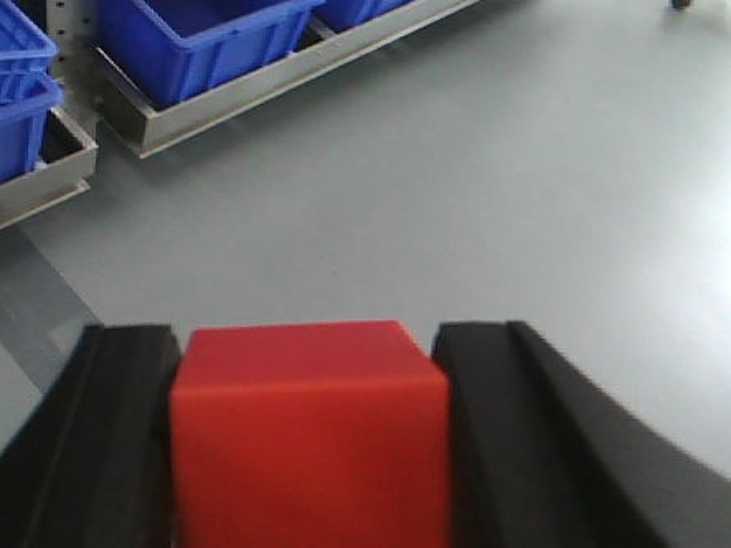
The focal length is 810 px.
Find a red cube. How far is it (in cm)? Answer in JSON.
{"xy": [311, 428], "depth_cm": 9.6}
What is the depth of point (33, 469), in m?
0.086
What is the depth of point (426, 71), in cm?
206.8
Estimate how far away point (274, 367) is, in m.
0.101
